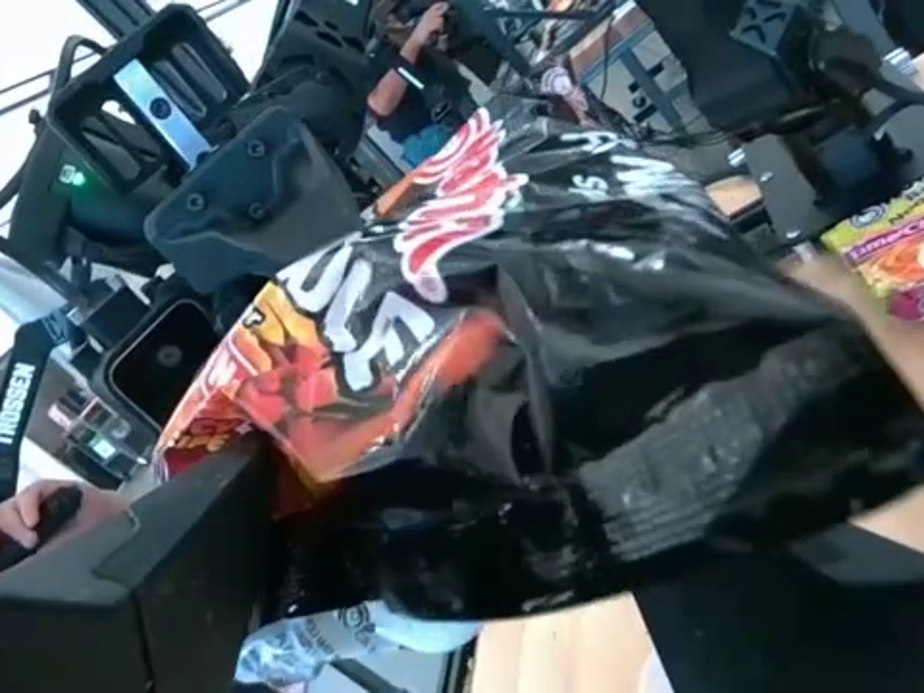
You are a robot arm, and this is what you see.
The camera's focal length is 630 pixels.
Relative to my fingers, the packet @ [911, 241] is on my right.
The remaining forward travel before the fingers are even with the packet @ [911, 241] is 11.0 in.
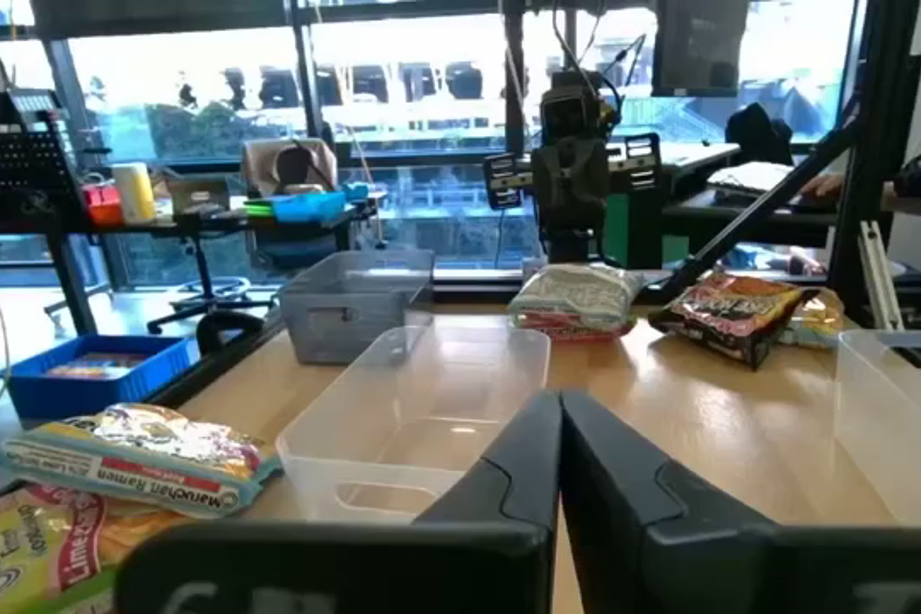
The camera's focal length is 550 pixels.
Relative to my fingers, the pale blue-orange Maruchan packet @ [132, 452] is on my left.
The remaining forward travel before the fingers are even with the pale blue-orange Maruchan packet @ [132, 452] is 6.9 in.
